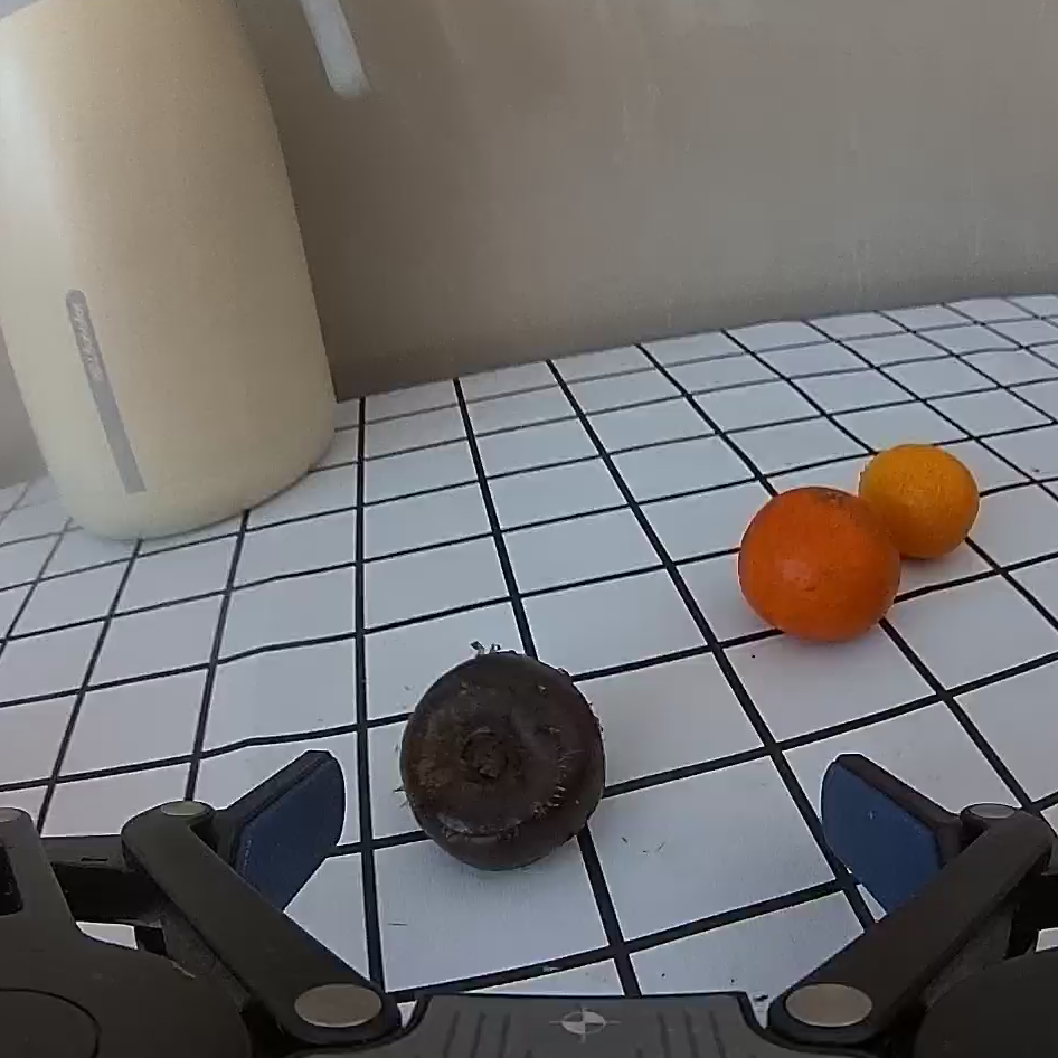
In this picture, how far from the camera is the dark round fruit at <501, 762> in m? Use a full sentence.
=> In this image, the depth of the dark round fruit at <501, 762> is roughly 0.160 m.
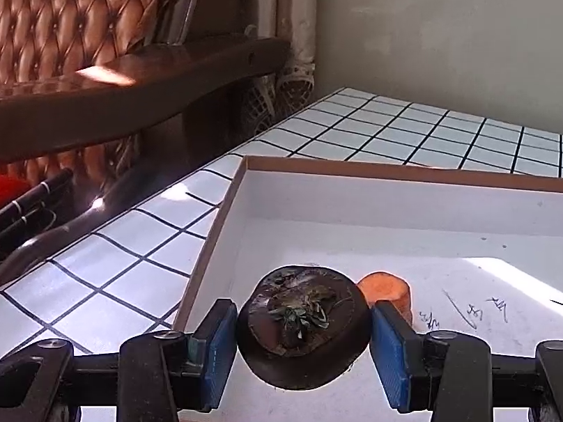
In this picture, how far from the camera is the dark brown round fruit at <303, 326> in m? Use a full sentence.
=> In this image, the depth of the dark brown round fruit at <303, 326> is roughly 0.130 m.
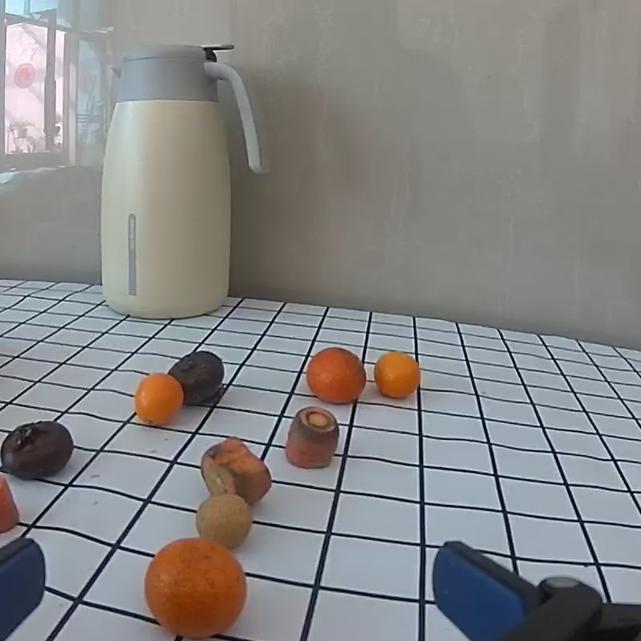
In this picture, how far from the camera is the dark round fruit at <35, 450> in m? Use a full sentence.
=> In this image, the depth of the dark round fruit at <35, 450> is roughly 0.317 m.
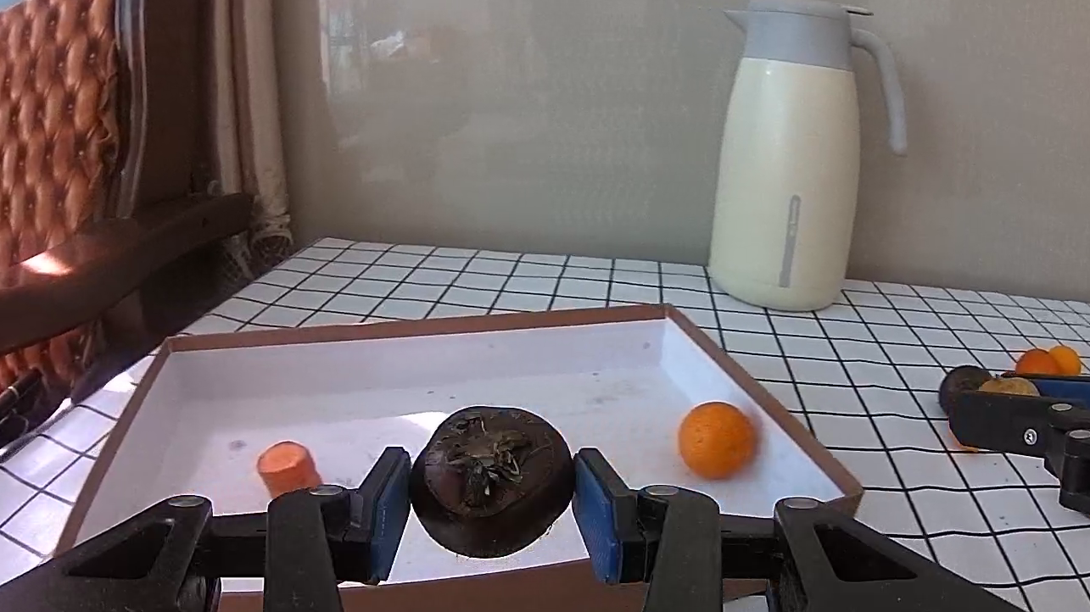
In this picture, how far from the camera is the small orange at <1037, 358> in m? Use a full sentence.
=> In this image, the depth of the small orange at <1037, 358> is roughly 0.354 m.
